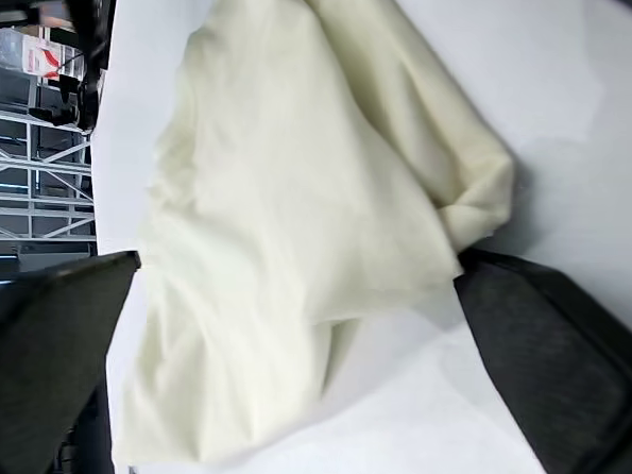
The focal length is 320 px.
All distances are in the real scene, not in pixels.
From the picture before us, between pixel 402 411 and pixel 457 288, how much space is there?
0.055m

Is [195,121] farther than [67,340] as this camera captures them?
Yes

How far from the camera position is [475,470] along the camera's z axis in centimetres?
8.6

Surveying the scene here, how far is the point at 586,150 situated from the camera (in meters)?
0.072

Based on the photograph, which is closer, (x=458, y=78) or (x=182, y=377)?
(x=458, y=78)

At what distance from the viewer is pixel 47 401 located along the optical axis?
61 mm

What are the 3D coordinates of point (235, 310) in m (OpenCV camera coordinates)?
(-0.046, 0.042, 0.180)

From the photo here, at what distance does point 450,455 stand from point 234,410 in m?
0.121

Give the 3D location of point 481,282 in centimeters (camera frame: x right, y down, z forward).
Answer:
(3.6, 1.0, 7.0)

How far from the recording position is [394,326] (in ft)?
0.353

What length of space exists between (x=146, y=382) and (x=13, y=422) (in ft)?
0.611

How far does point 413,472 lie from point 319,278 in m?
0.072

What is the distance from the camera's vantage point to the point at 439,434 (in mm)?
95

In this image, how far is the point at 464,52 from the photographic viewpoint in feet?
0.296

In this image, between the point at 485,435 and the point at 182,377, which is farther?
the point at 182,377

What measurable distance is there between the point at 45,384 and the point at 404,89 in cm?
11.1

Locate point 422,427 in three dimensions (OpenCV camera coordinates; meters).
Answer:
(0.034, 0.060, 0.099)

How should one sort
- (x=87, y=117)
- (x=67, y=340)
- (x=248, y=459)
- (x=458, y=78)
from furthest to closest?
(x=87, y=117), (x=248, y=459), (x=458, y=78), (x=67, y=340)

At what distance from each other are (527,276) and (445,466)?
0.223ft

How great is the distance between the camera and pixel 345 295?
0.262 feet

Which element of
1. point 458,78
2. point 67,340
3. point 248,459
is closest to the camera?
point 67,340

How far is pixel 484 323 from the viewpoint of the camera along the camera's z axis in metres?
0.071

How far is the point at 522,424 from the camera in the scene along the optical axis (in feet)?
0.208
